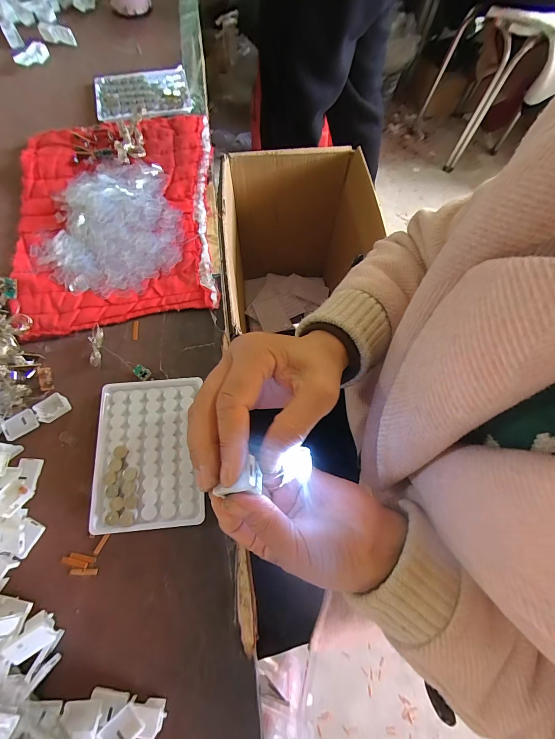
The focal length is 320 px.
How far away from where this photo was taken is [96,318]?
33.7cm

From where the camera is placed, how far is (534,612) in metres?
0.161

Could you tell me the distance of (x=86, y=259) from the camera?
0.359 metres

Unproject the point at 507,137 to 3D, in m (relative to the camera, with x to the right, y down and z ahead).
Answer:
(1.038, -1.045, 1.447)

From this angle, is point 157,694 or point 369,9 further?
point 369,9

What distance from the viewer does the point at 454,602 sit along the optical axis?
0.206 metres

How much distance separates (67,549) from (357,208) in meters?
1.033

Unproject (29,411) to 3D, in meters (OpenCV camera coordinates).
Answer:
(-0.232, 0.039, 0.300)

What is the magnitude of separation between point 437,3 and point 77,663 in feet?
7.549

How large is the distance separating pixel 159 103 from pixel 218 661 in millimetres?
649

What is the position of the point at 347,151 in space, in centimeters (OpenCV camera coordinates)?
(16.6, -51.6, 75.9)

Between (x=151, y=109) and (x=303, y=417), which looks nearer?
(x=303, y=417)

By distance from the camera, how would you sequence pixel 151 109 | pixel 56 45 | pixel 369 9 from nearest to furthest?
pixel 151 109, pixel 56 45, pixel 369 9

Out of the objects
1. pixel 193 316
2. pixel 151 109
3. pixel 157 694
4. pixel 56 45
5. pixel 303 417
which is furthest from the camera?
pixel 56 45

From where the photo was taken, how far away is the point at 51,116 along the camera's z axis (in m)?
0.512

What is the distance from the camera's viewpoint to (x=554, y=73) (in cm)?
111.2

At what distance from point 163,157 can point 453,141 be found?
1.541 m

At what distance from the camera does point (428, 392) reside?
19.7 cm

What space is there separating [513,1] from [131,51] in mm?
1267

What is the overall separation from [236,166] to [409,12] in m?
1.370

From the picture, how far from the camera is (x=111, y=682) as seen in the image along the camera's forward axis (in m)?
0.242

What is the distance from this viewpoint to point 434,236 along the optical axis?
0.944 ft

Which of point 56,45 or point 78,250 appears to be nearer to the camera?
point 78,250
